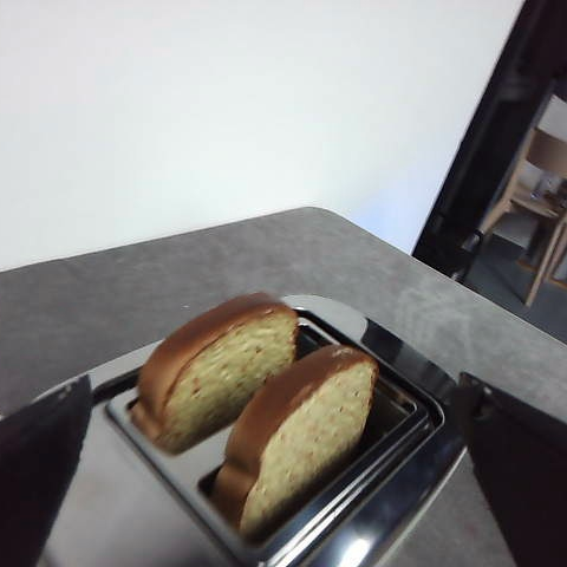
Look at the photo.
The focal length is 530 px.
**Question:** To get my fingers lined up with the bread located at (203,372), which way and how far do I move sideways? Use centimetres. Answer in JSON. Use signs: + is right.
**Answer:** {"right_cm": -3.4}

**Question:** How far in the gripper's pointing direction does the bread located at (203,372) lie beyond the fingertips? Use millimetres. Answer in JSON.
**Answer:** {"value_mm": 109}

